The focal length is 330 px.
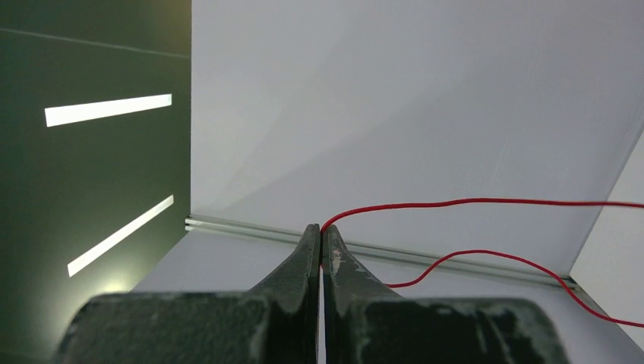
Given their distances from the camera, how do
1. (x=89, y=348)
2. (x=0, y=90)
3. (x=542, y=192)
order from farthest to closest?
(x=0, y=90)
(x=542, y=192)
(x=89, y=348)

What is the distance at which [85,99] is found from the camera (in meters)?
1.613

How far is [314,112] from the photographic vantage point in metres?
0.709

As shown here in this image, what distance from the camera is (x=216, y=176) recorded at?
0.783 meters

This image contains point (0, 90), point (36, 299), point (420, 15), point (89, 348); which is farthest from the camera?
point (36, 299)

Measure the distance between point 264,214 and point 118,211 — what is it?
1730mm

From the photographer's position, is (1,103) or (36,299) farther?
(36,299)

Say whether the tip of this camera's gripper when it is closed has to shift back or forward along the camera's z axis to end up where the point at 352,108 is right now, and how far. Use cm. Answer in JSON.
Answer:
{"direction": "forward", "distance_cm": 55.1}

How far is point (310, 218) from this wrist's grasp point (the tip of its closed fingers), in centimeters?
65.8

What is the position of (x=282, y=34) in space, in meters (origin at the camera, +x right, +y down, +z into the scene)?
(-0.091, -0.300, 0.659)

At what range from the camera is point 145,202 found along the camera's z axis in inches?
87.67

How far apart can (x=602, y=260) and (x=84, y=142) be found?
6.909 feet

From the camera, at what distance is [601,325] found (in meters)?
0.660

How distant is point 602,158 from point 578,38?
259mm

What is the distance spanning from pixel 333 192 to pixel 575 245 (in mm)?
582

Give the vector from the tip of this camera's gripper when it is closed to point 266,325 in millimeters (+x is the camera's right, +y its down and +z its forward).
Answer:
(-4, -5, -117)

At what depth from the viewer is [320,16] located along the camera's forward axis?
64.2cm

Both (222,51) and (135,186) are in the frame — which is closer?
(222,51)

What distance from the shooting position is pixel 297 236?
80.6 centimetres

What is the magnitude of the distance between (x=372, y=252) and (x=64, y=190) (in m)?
1.689

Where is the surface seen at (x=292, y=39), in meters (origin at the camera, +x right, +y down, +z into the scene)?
(-0.071, -0.292, 0.661)

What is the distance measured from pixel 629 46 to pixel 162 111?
2141mm

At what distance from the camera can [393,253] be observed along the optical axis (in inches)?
31.58

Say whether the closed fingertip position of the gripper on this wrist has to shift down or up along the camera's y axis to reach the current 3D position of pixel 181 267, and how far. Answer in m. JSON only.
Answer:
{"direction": "down", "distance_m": 0.154}

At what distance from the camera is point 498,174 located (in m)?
0.722

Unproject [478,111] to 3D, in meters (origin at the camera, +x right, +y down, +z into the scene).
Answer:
(0.315, -0.150, 0.679)

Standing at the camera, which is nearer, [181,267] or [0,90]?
[181,267]
